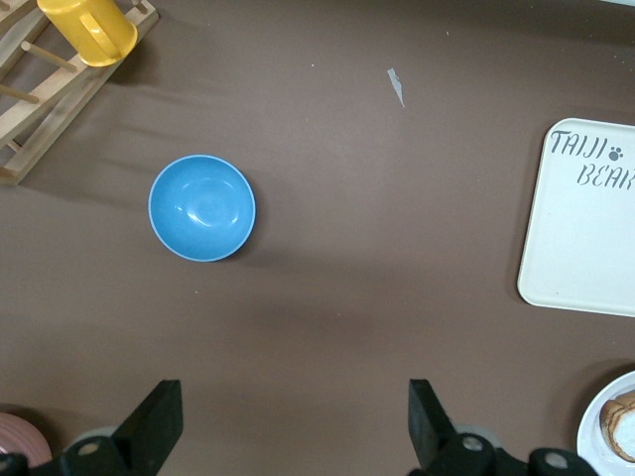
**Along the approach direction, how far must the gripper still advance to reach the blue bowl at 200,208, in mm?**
369 millimeters.

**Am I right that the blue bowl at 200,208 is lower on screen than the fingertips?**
No.

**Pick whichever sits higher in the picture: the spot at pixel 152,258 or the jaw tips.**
The spot at pixel 152,258 is higher in the picture.

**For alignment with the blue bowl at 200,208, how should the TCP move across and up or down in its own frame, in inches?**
Move the gripper 6.1 inches left and 3.0 inches up.

